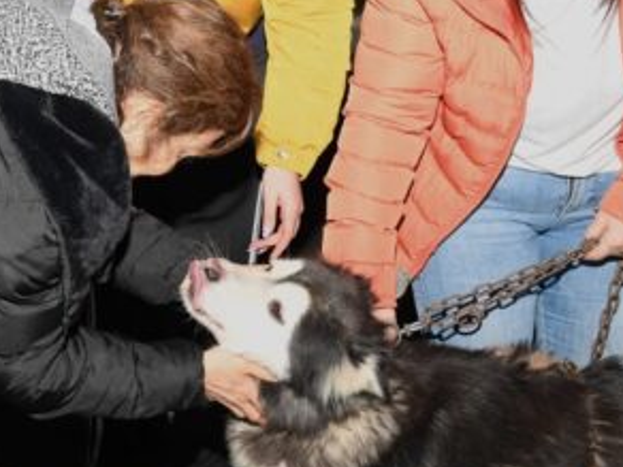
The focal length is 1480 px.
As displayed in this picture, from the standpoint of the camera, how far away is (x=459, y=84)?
10.0 ft

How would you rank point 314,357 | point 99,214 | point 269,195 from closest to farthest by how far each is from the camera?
point 99,214 → point 314,357 → point 269,195

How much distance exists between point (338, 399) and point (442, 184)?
563 millimetres

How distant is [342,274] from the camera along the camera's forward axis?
300 cm

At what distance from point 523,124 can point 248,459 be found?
0.90m

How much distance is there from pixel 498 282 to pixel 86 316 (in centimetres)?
91

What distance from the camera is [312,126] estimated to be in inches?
138

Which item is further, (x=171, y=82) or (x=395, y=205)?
(x=395, y=205)

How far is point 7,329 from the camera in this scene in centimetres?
249

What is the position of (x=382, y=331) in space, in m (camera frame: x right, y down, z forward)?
(0.14, 0.19, 3.00)

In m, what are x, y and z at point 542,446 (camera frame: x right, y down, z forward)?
(0.46, 0.43, 3.07)

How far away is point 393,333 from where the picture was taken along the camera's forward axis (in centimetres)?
303

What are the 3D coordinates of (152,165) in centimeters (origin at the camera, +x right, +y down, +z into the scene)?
(-29, -12, 268)

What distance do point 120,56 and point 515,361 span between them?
114 centimetres

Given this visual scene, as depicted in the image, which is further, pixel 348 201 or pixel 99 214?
pixel 348 201

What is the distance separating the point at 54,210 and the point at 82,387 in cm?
43

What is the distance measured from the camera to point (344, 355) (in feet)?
9.57

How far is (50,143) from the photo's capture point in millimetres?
2397

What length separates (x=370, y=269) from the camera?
322 centimetres

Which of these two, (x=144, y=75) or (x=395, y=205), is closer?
(x=144, y=75)

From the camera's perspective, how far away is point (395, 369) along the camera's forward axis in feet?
10.0

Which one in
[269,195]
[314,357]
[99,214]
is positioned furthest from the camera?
[269,195]

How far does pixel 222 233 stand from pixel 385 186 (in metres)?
0.76
